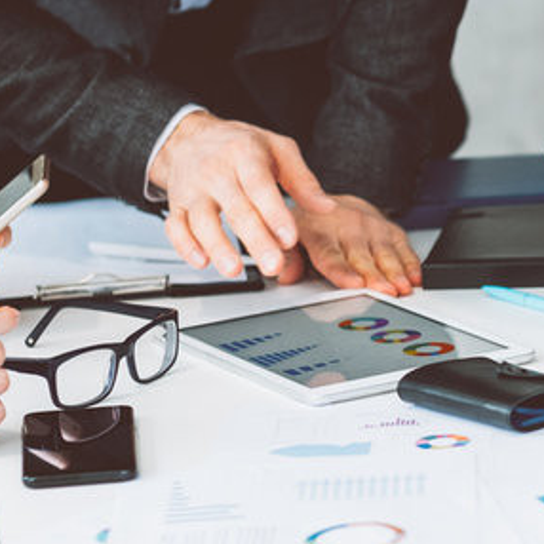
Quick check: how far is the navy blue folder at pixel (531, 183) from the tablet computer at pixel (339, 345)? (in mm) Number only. 531
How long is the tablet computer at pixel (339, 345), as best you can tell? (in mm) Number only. 236
